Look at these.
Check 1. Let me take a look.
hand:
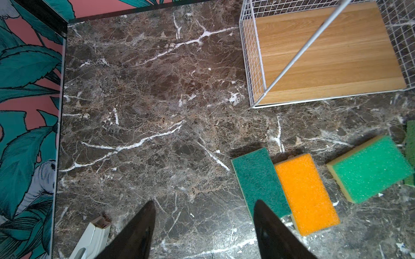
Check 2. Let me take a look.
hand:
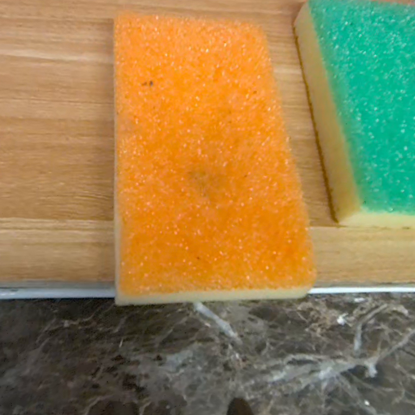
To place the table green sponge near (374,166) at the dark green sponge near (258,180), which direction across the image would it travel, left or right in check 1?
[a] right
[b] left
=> b
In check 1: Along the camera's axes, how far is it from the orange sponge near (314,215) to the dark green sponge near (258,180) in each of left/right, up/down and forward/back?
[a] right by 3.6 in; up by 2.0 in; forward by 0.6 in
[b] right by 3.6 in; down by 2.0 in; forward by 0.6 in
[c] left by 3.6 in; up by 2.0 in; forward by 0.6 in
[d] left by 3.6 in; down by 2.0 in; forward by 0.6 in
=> c
